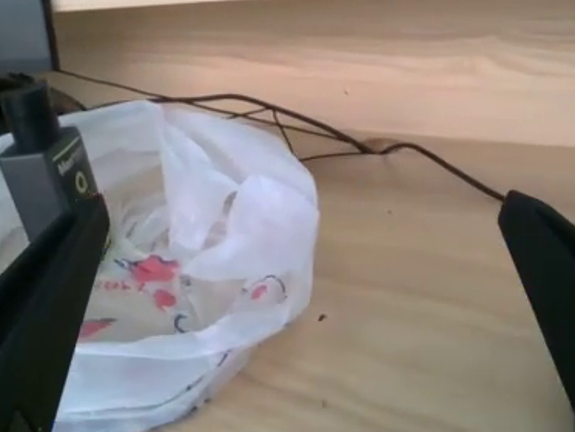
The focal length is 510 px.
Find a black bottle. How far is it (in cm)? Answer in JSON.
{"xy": [45, 165], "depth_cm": 33.3}
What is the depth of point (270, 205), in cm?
32.2
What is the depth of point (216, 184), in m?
0.366
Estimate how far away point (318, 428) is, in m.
0.248
